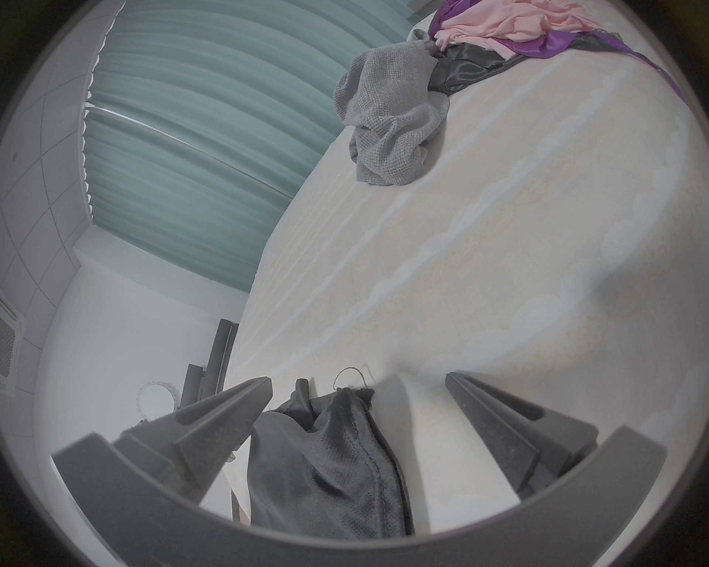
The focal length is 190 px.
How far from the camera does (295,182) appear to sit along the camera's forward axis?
4.457 ft

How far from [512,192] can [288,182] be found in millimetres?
1582

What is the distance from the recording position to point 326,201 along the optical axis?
41.0cm

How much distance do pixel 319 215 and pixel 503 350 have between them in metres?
0.419

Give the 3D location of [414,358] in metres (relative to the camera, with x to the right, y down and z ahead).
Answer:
(0.038, 0.046, 0.111)

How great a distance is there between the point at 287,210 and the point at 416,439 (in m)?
1.323

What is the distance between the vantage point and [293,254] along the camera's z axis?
46.8 cm

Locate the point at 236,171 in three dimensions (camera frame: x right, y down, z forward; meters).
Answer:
(-0.917, -0.873, 1.216)

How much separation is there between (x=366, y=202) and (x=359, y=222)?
34 mm

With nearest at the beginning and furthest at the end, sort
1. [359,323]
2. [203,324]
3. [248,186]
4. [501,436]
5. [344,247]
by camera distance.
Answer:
[501,436] < [359,323] < [344,247] < [248,186] < [203,324]

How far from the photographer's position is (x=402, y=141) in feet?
0.480

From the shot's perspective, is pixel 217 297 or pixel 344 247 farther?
pixel 217 297

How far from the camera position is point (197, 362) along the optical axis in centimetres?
177.1

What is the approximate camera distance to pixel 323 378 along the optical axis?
17.7 centimetres

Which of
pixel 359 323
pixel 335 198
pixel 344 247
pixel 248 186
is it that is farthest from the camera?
pixel 248 186

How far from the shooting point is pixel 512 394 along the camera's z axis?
0.062m

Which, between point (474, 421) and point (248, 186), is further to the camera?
point (248, 186)

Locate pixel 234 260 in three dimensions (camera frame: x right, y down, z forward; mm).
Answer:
(-1373, -265, 1969)

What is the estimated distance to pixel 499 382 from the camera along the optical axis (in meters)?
0.069

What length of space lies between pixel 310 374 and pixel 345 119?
32.2cm

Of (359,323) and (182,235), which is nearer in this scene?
(359,323)

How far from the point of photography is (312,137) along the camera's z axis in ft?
3.627

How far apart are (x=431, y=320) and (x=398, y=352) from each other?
0.031 meters
